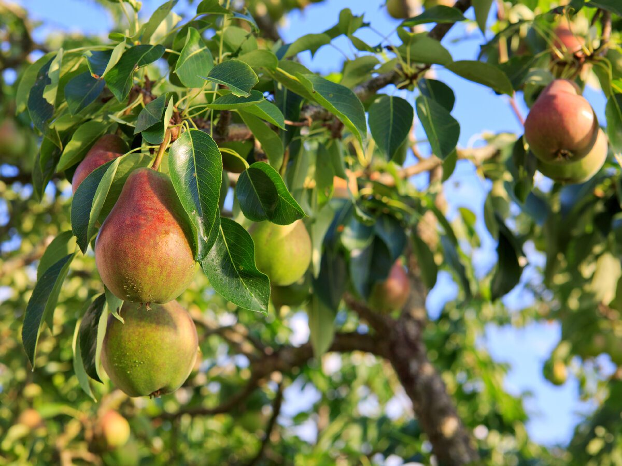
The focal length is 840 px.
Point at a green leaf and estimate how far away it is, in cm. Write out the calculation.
Location: (197, 183)
Edges: (191, 129), (205, 256)
Size in pixels = sqrt((205 - 191)^2 + (256 - 129)^2) = 128 px
Physical size: about 8.9 cm
Depth = focal length * physical size / size in pixels = 840 * 8.9 / 128 = 58.4 cm
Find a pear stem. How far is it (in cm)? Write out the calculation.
Location: (161, 149)
Edges: (154, 169), (169, 129)
Size in pixels = sqrt((169 - 154)^2 + (169 - 129)^2) = 43 px
Physical size: about 3.2 cm
Depth = focal length * physical size / size in pixels = 840 * 3.2 / 43 = 62.5 cm
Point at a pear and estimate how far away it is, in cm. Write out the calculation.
Location: (146, 242)
Edges: (145, 301), (147, 168)
Size in pixels = sqrt((147 - 145)^2 + (301 - 168)^2) = 133 px
Physical size: about 9.2 cm
Depth = focal length * physical size / size in pixels = 840 * 9.2 / 133 = 58.1 cm
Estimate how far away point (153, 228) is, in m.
0.577
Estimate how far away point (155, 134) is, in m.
0.606
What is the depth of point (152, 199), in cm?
59.0
